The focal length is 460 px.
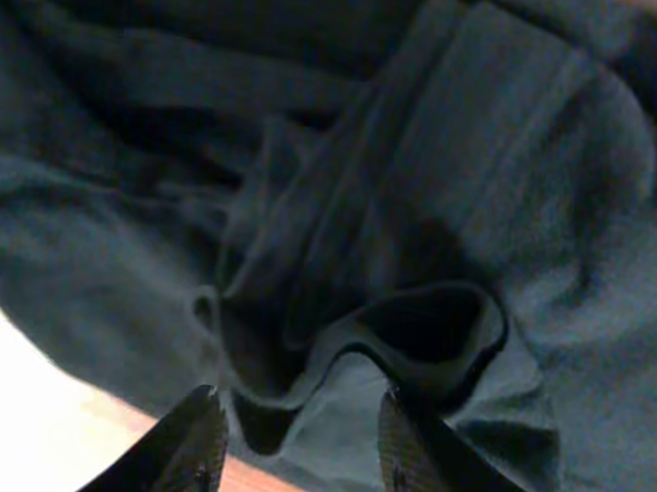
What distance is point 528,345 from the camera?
0.355ft

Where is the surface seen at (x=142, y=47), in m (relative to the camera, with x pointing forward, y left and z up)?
(0.115, 0.049, 0.052)

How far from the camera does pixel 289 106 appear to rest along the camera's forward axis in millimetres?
116

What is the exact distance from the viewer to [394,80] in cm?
10.6

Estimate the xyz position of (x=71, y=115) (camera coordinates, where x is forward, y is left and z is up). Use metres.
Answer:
(0.118, 0.069, 0.035)

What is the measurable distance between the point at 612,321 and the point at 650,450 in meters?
0.04

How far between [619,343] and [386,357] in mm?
52

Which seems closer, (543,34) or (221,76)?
(543,34)

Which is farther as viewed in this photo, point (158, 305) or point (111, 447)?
point (111, 447)

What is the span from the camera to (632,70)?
0.10m

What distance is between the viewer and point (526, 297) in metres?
0.10

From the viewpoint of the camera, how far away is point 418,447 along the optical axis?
0.229 feet

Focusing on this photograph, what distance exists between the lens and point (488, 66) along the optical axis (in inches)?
3.89

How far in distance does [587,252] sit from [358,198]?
0.05 m

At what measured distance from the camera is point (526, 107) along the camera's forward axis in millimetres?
97

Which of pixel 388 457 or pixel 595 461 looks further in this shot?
pixel 595 461

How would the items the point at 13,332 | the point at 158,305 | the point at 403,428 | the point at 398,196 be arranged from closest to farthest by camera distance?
the point at 403,428 → the point at 398,196 → the point at 158,305 → the point at 13,332

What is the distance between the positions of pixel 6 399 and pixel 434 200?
0.20m

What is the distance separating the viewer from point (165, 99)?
0.12 meters

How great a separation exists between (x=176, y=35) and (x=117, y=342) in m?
0.10

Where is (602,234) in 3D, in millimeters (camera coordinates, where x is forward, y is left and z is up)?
(94, -54, 2)

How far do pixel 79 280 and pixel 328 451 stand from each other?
0.10 meters

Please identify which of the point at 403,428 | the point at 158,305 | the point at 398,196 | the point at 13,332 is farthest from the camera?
the point at 13,332
